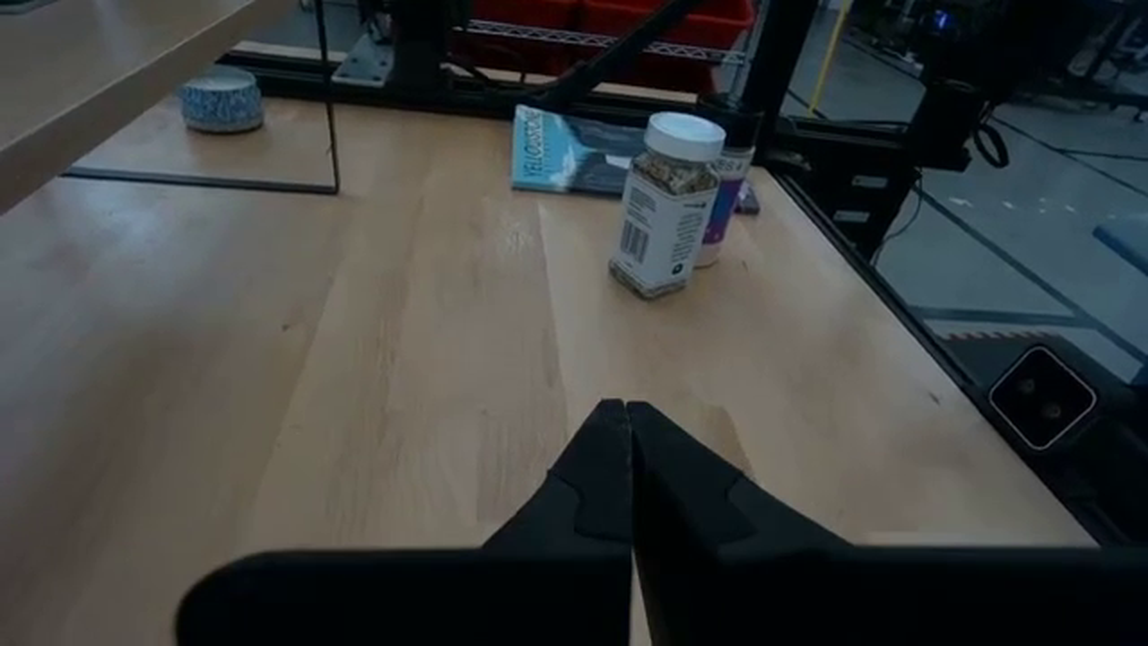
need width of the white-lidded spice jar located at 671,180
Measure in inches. 2.1
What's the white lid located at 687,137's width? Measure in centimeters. 4.2
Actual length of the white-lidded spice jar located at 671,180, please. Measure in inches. 4.4
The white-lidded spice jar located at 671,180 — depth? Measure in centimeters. 33.2
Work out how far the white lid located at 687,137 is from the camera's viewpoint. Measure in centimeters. 32.0
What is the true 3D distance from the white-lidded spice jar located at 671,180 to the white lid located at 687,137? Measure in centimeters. 2.5
